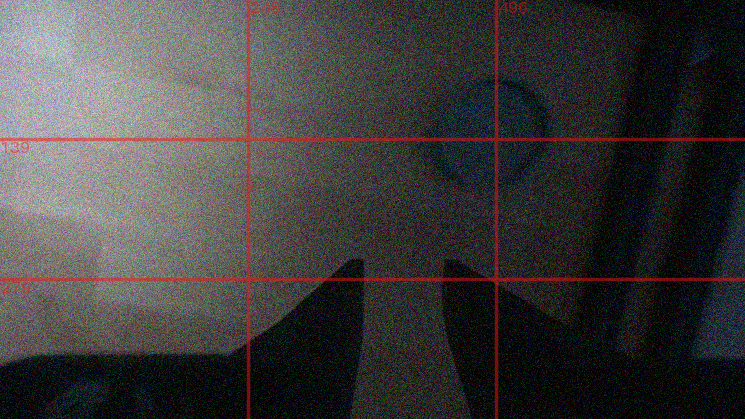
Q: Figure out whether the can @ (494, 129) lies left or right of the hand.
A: Right.
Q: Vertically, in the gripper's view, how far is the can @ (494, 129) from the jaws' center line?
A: Up by 2.1 cm.
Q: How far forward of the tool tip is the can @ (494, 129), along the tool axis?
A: About 12.4 cm.
